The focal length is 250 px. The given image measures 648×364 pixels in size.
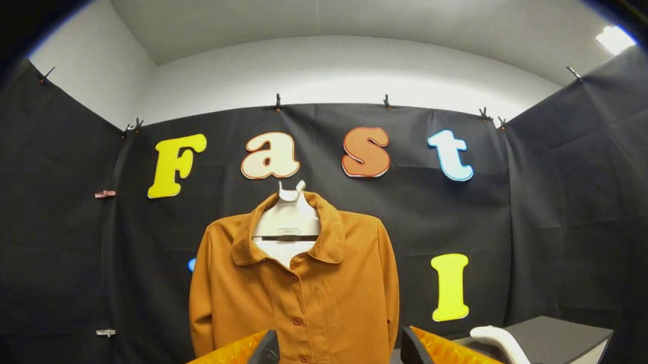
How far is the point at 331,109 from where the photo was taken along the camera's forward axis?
3.837 feet

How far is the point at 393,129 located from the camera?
1.15 m

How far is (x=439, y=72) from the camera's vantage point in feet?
4.91

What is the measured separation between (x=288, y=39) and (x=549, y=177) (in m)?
1.86

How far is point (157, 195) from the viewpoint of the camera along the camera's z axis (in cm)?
94.3

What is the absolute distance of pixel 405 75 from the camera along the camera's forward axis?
4.686ft

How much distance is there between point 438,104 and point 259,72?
3.461ft

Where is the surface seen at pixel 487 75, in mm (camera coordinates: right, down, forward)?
(1272, -1086, 1594)

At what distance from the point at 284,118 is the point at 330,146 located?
0.27 metres

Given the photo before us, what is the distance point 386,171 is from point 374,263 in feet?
2.10

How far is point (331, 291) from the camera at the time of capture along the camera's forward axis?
429 mm

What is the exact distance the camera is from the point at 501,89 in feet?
5.00

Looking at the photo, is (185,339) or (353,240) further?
(185,339)

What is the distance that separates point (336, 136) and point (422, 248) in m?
0.65

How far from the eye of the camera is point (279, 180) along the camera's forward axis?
0.99m

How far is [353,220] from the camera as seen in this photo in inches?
20.49

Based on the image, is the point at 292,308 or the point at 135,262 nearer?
the point at 292,308

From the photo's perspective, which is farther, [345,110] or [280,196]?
[345,110]

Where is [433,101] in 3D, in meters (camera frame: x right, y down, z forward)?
(0.618, -0.567, 1.332)

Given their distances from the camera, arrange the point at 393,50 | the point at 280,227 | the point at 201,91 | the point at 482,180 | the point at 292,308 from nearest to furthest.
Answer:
the point at 292,308
the point at 280,227
the point at 482,180
the point at 201,91
the point at 393,50

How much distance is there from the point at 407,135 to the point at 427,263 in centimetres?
66.5

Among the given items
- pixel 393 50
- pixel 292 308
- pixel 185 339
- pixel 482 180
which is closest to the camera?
pixel 292 308

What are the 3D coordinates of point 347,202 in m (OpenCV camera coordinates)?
(0.089, 0.093, 0.970)
